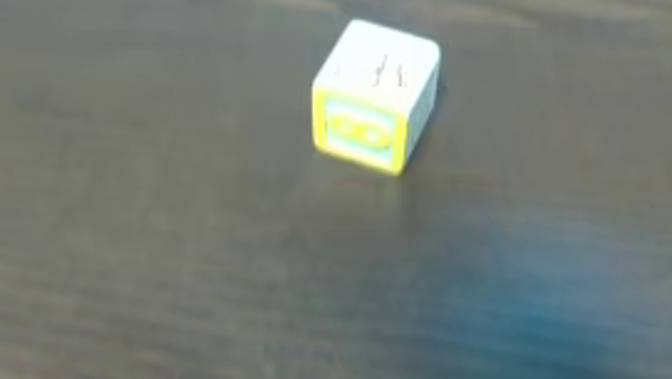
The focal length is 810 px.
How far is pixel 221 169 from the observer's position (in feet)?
0.845

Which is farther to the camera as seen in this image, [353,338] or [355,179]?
[355,179]

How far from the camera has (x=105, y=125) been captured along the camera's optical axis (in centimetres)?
26.9

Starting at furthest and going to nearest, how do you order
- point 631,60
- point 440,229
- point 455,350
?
1. point 631,60
2. point 440,229
3. point 455,350

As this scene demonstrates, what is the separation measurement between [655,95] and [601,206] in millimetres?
54

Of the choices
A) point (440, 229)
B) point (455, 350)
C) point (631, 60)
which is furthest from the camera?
point (631, 60)

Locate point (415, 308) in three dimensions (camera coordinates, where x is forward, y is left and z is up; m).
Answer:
(0.227, -0.022, -0.034)

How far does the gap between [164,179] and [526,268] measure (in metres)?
0.115

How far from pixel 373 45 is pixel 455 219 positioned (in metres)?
0.058

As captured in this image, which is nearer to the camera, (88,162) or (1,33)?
(88,162)

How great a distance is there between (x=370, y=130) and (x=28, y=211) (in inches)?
4.26

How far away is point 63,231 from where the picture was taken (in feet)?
0.799

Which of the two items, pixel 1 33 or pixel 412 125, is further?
pixel 1 33

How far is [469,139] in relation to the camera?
0.867ft

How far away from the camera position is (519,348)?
21.9 cm

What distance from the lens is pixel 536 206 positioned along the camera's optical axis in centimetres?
24.8

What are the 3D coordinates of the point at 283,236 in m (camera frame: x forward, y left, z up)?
(0.241, 0.016, -0.014)

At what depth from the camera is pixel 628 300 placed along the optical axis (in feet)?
0.746

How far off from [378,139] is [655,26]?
124mm

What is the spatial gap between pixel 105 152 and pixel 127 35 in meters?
0.054

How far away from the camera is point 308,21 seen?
0.299 metres

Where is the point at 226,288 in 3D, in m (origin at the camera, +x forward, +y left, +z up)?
(0.231, 0.031, -0.029)

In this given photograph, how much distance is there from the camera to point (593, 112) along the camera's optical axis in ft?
0.890
